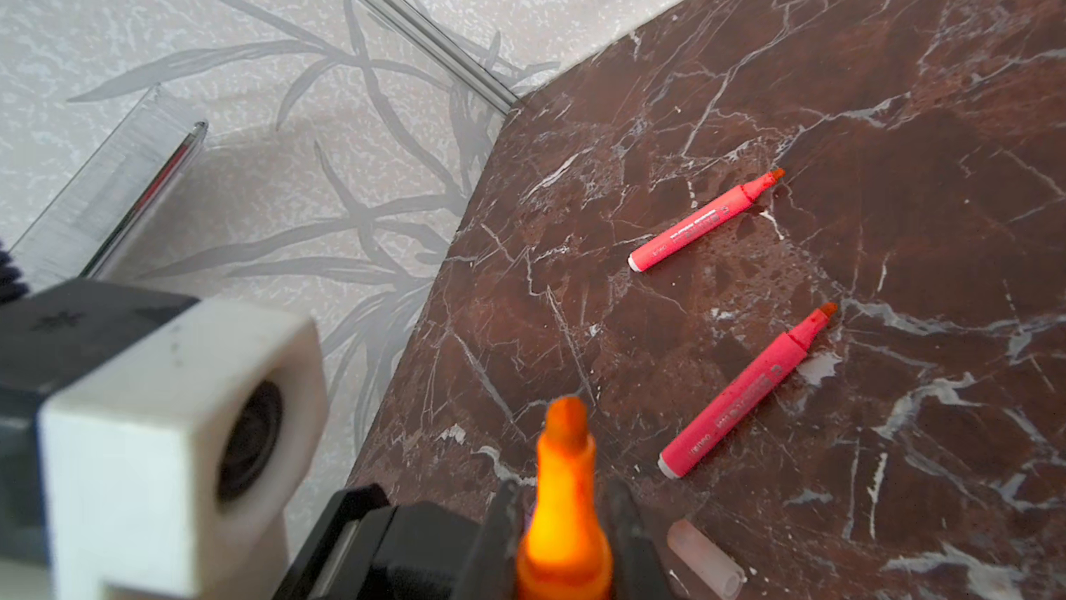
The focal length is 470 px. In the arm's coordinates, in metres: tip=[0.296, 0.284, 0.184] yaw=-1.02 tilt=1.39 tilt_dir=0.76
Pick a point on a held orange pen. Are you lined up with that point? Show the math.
Held orange pen: pixel (562, 507)
Where the gripper would land, going straight down: (551, 502)
Offset right in the picture ≈ 0.019 m
Offset up in the picture ≈ -0.009 m
Picture right, in the arm's axes = (cos(yaw), sin(yaw)) = (cos(-1.02), sin(-1.02)) = (0.523, -0.852)
Picture up, in the arm's axes = (-sin(yaw), cos(yaw)) = (0.852, 0.523)
Move = offset right × picture right + offset up × picture up = 0.019 × (0.523, -0.852) + (-0.009) × (0.852, 0.523) = (0.002, -0.021) m
Goal = tip + move = (0.296, 0.284) + (0.002, -0.021) = (0.298, 0.263) m
Length of the move = √(0.002² + (-0.021)²) = 0.021 m
Lined up (within 0.02 m)? 0.021 ≥ 0.02, so no
